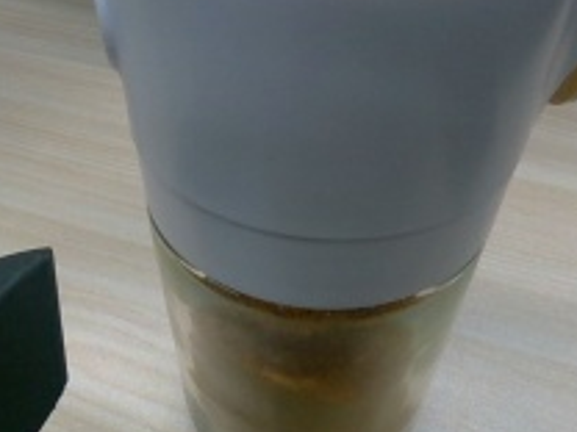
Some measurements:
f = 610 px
Q1. 6.1cm: is the surface at (348, 411) farther than that from the camera?
(1) Yes
(2) No
A1. (1)

Q2. how far past the surface at (456, 198) is the surface at (206, 408), depth-wise
(1) 3cm
(2) 6cm
A2. (2)

Q3. What's the range from the camera to the surface at (467, 95)?
(1) 12cm
(2) 7cm
A3. (2)

Q4. How distant is the surface at (525, 364) from the surface at (489, 54)?
(1) 25cm
(2) 15cm
A4. (2)

